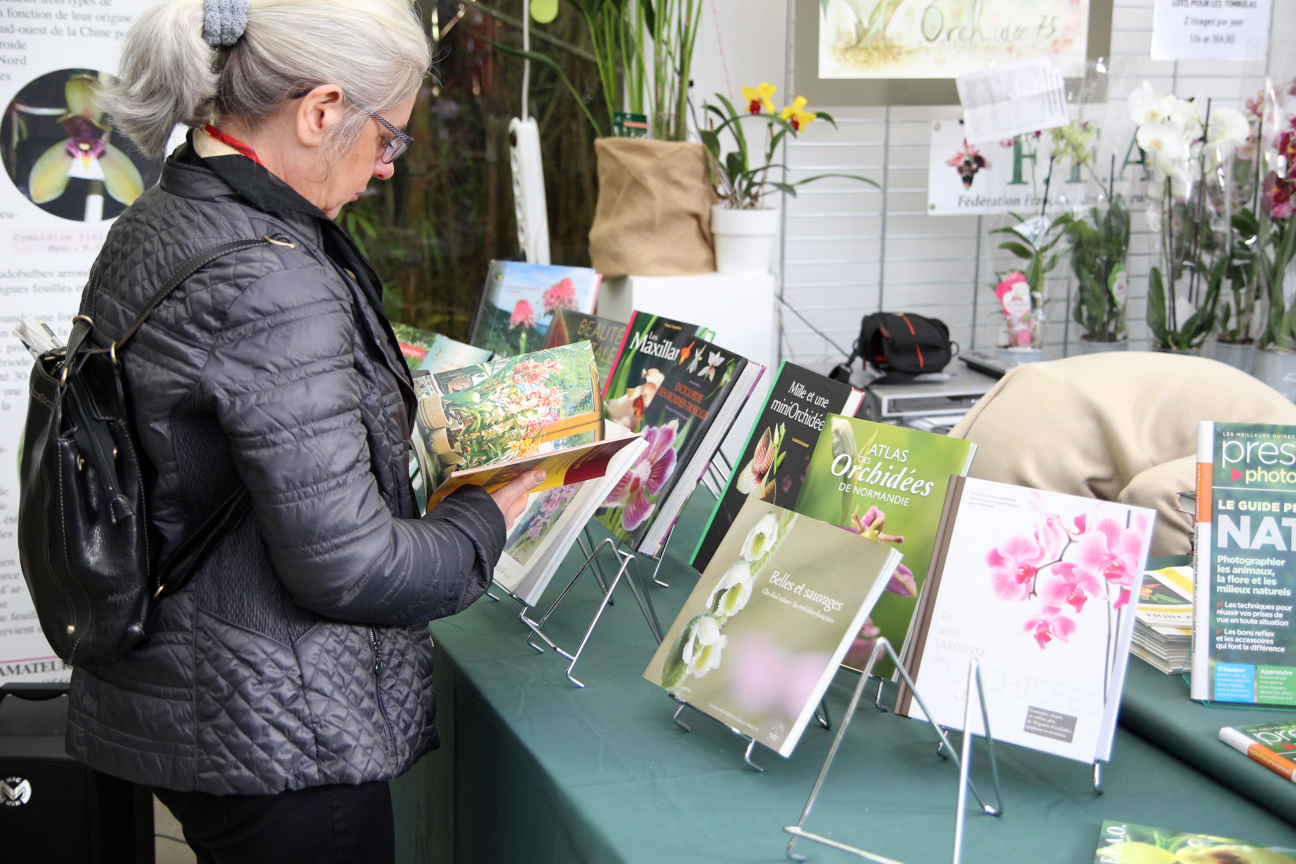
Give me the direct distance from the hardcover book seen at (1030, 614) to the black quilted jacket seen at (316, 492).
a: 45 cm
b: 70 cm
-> b
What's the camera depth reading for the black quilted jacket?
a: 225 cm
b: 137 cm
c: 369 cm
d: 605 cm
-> b
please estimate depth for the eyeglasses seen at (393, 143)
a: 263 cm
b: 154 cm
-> b
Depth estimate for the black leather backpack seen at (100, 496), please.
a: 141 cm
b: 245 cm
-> a
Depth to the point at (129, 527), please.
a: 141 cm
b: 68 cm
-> a
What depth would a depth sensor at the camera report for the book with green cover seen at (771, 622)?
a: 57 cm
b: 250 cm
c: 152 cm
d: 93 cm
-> c
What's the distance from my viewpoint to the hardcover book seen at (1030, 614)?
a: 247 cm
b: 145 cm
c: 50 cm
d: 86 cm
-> b
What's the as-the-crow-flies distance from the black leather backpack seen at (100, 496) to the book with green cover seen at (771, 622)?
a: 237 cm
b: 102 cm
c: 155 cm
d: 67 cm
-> d
